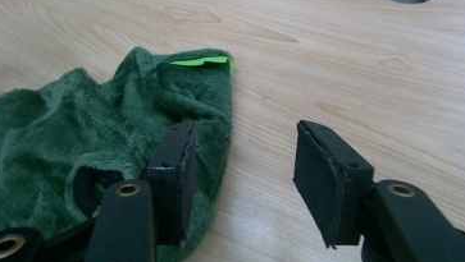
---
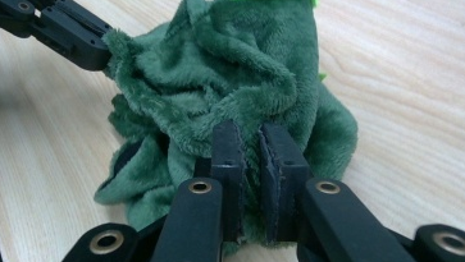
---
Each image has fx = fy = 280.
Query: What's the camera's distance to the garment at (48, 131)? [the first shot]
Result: Roughly 168 mm.
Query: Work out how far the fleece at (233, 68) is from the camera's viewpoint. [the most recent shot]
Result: Roughly 124 mm.
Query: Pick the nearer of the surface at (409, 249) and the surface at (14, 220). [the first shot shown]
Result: The surface at (409, 249).
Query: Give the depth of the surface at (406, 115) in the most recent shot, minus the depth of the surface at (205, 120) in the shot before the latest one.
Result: 29 mm.
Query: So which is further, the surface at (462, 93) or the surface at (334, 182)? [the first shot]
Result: The surface at (462, 93).
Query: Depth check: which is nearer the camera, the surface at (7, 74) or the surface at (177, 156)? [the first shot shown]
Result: The surface at (177, 156).
